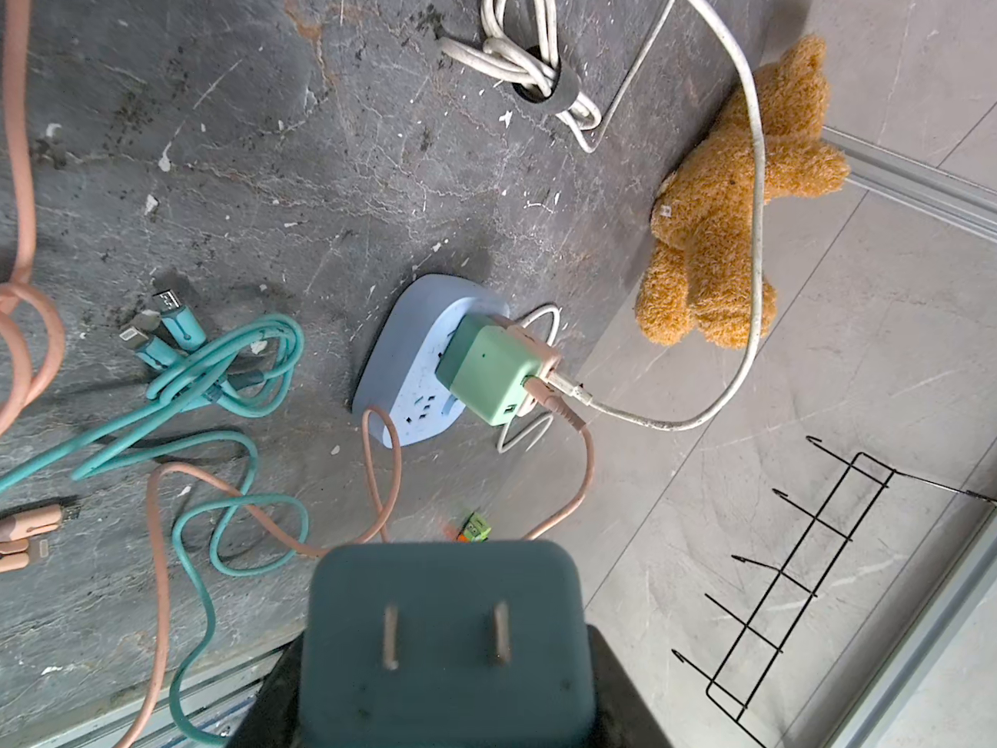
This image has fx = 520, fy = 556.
1. Planning a pinch grasp on the green adapter at 483,369: how wide is it?
approx. 0.049 m
2. The green adapter at 483,369 is how far from the camera?
approx. 0.273 m
